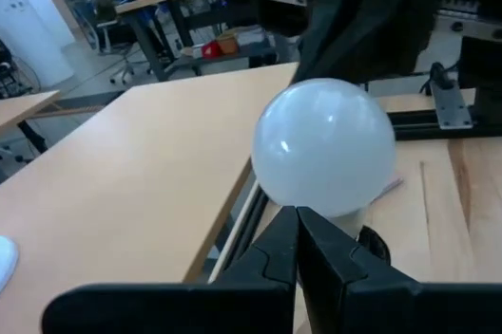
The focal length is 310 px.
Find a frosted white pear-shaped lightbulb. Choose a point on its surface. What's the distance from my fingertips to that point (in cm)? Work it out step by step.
Where the fingertips would meet: pixel (296, 219), depth ≈ 11.0 cm
Frosted white pear-shaped lightbulb: pixel (323, 157), depth ≈ 11.8 cm
Ahead = object depth − fingertip depth = 11.8 − 11.0 = 0.8 cm
Right of the fingertips ≈ 1.1 cm
Down from the fingertips ≈ -2.2 cm
Distance = √(ahead² + right² + down²) = √(0.8² + 1.1² + (-2.2)²) = 2.6 cm
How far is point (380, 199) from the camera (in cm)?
45.9
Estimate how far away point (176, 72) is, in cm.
295.2
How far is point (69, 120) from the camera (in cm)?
315.4
